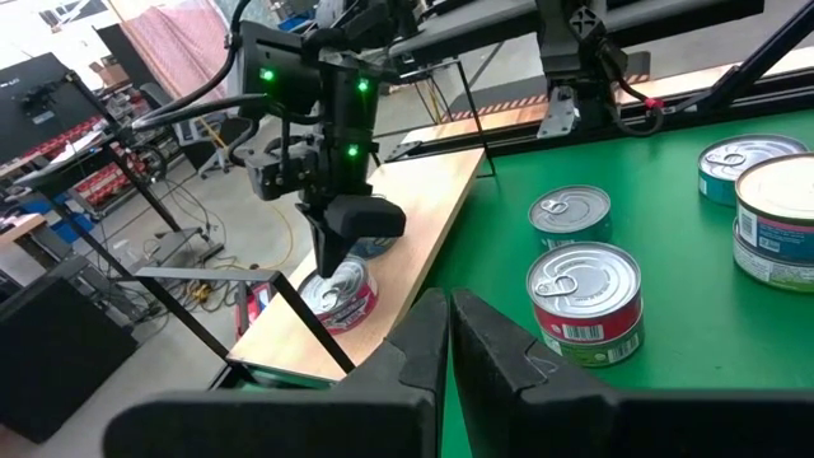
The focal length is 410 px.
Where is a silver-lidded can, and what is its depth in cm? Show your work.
Position in the image: (569, 214)
Opposite edges: (531, 221), (609, 210)
Size in pixels = √((609 - 531)² + (221 - 210)²) = 79 px
True size ≈ 8.0 cm
Distance = focal length × true size / size in pixels = 410 × 8.0 / 79 = 41.5 cm
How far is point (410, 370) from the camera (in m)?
0.06
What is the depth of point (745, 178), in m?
0.33
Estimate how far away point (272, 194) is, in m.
0.36
